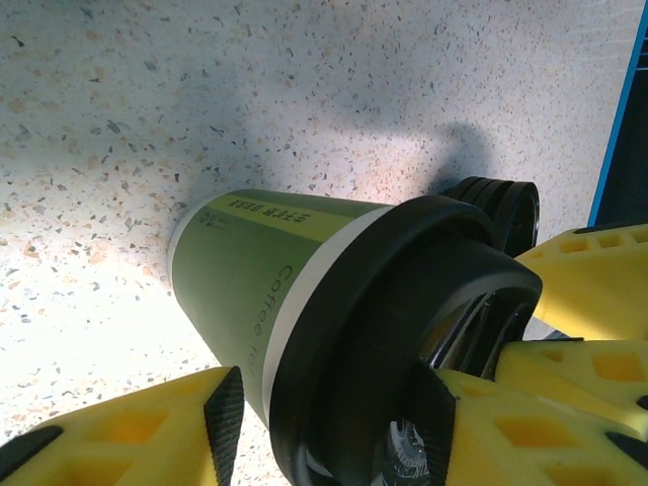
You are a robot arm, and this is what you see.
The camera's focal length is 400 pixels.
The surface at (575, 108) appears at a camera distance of 407 millimeters.
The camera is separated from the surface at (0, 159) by 124 millimeters.
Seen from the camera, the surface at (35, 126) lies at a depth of 128 millimeters.
